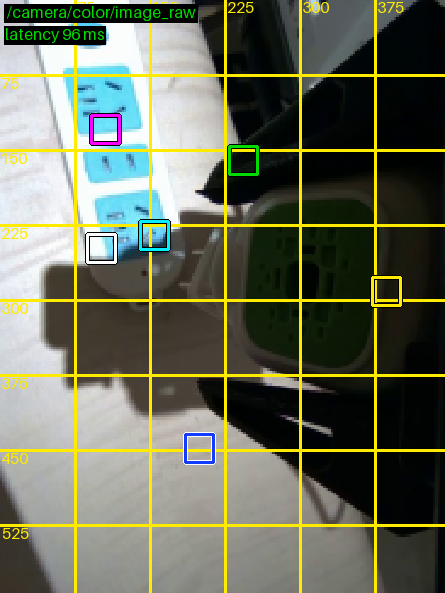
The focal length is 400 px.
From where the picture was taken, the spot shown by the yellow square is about 7 cm away.
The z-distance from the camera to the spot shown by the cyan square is 22 cm.
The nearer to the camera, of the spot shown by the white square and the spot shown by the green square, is the spot shown by the green square.
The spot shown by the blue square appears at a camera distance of 25 cm.
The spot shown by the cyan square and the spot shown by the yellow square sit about 17 cm from each other.
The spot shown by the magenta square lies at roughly 22 cm from the camera.
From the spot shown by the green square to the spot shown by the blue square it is 20 cm.
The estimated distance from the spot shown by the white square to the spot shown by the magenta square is 6 cm.
